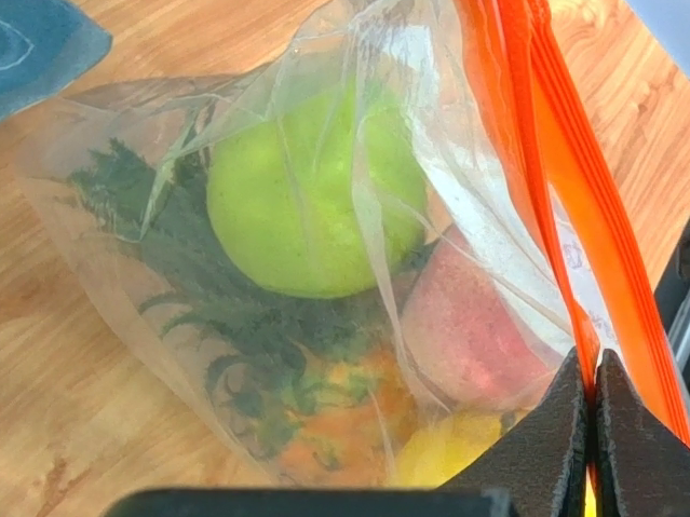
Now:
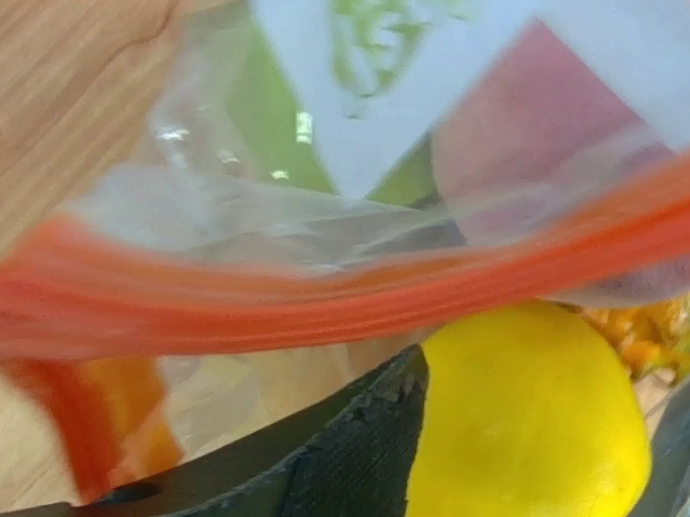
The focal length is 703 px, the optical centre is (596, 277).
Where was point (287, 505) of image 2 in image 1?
on the gripper
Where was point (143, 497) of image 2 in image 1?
on the gripper
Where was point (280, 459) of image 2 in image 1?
on the gripper
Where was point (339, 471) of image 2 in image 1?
on the gripper
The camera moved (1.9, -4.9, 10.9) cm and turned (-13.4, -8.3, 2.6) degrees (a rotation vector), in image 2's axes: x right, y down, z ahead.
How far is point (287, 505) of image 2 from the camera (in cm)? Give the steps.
Same point in image 1: it moves with the camera, so can't triangulate
Depth by eye ≈ 8.3 cm
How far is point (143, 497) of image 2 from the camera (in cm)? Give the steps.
Same point in image 1: it moves with the camera, so can't triangulate
Depth by eye ≈ 7.4 cm
